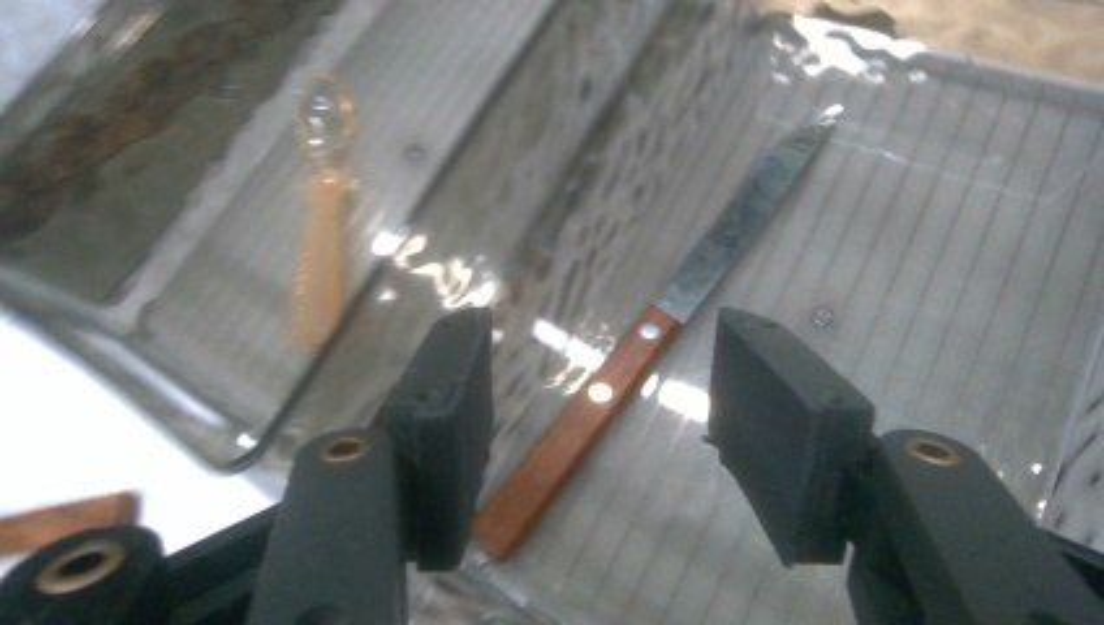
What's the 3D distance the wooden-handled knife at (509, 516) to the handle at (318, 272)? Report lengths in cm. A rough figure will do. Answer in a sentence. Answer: In the real scene, the wooden-handled knife at (509, 516) and the handle at (318, 272) are separated by 13 cm, point to point.
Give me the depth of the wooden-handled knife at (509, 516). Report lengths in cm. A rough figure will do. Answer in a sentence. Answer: Looking through the camera, the wooden-handled knife at (509, 516) is about 18 cm away.
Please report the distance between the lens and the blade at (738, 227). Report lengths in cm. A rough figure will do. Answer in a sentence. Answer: From the viewpoint of this photo, the blade at (738, 227) is 21 cm away.
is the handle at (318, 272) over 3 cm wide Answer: no
